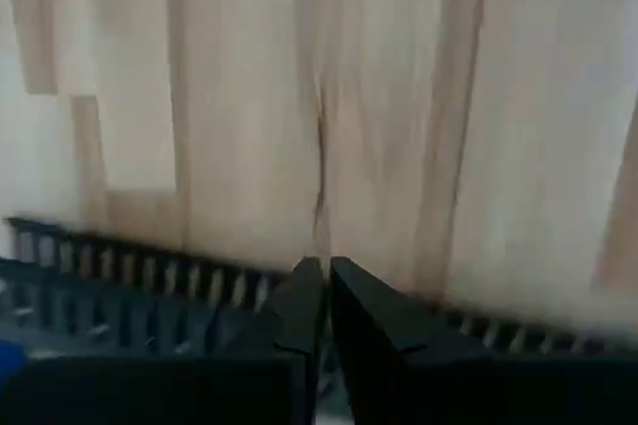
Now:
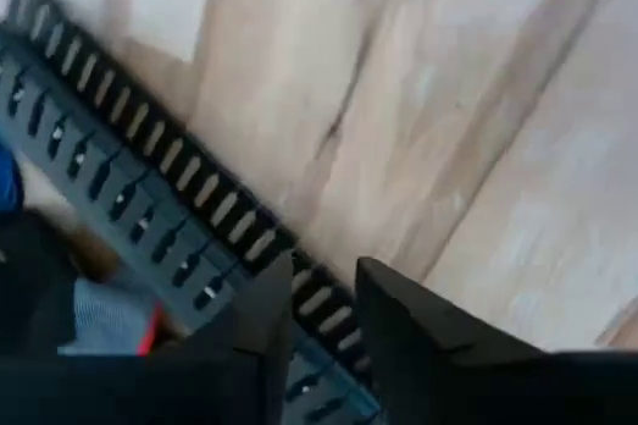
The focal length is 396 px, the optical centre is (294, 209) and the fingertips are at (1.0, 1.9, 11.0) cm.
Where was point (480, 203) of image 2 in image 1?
[463, 189]
